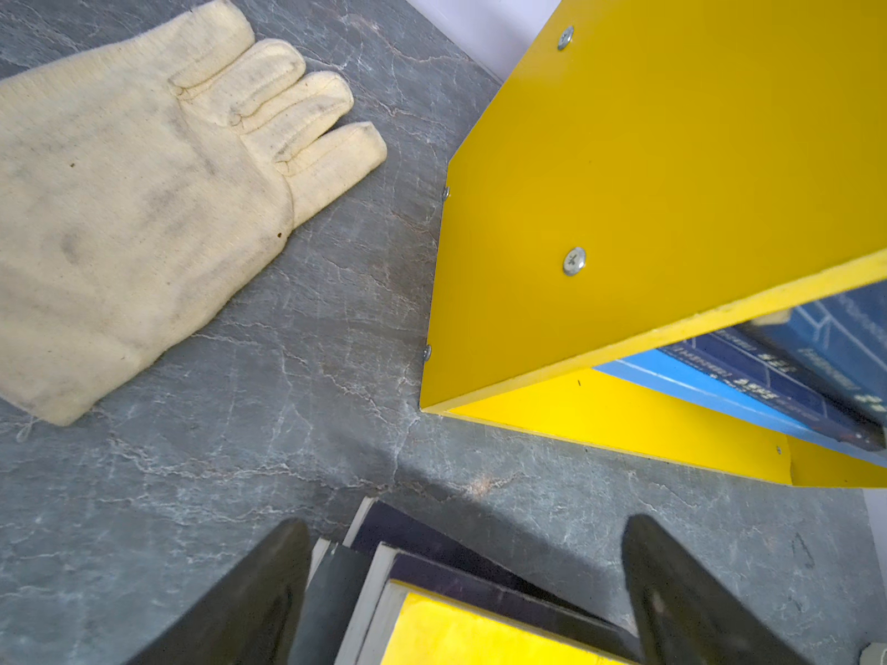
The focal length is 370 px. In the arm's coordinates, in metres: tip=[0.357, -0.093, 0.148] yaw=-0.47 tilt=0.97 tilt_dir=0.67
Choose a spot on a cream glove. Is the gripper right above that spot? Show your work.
Cream glove: pixel (92, 201)
Going straight down, the gripper lands at: (324, 517)
Error right in the picture: about -0.129 m
Error up in the picture: about 0.136 m
Picture right, in the arm's axes = (cos(yaw), sin(yaw)) = (cos(-0.47), sin(-0.47)) = (0.892, -0.453)
Picture up, in the arm's axes = (-sin(yaw), cos(yaw)) = (0.453, 0.892)
Move = error right * picture right + error up * picture up = -0.129 * (0.892, -0.453) + 0.136 * (0.453, 0.892) = (-0.053, 0.180) m
New position = tip + move = (0.357, -0.093) + (-0.053, 0.180) = (0.304, 0.087) m
Distance to move = sqrt((-0.053)^2 + 0.180^2) = 0.188 m
Lined up (within 0.02 m)? 0.188 >= 0.02, so no
